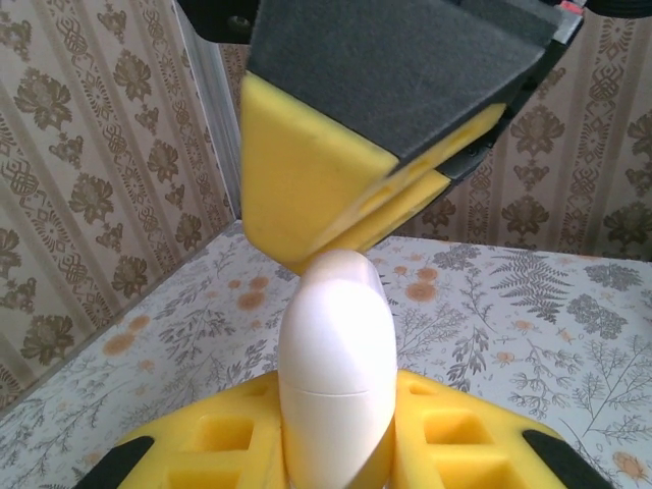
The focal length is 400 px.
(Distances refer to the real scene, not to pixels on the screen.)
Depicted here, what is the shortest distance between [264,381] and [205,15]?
0.438 feet

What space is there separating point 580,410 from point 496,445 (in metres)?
0.387

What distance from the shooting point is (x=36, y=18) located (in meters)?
0.470

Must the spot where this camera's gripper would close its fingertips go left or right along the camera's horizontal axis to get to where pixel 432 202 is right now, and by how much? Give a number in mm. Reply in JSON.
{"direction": "right", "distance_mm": 37}

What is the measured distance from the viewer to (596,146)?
53.1cm

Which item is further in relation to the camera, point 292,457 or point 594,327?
point 594,327

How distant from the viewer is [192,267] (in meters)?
0.668

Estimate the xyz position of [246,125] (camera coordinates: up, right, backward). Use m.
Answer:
(0.024, -0.017, -0.079)

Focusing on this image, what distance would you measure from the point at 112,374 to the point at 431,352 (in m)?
0.384

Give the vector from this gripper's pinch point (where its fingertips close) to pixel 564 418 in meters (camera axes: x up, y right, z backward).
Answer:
(-0.124, 0.214, -0.266)

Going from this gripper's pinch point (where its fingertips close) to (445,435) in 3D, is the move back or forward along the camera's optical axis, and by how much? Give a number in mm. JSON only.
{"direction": "back", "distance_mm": 21}

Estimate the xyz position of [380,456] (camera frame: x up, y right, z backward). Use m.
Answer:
(-0.038, 0.009, -0.071)

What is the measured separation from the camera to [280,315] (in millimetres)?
535

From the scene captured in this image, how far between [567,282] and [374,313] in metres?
0.536

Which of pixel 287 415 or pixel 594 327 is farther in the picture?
pixel 594 327

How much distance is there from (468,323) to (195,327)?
0.354m

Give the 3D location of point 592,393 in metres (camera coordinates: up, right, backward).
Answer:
(-0.142, 0.252, -0.377)

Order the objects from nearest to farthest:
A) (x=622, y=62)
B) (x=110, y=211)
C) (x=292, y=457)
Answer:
1. (x=292, y=457)
2. (x=622, y=62)
3. (x=110, y=211)

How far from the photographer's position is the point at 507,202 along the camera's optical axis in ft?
2.047

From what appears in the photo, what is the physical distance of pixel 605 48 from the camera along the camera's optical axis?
1.554 ft

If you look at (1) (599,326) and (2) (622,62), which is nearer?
(1) (599,326)

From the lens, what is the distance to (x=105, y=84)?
55.5 cm

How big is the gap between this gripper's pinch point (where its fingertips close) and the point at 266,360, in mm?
397

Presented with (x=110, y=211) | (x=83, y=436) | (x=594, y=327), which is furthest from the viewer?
(x=110, y=211)

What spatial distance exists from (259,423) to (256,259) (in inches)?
23.84

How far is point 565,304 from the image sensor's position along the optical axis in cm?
48.1

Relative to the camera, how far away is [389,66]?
0.073 m
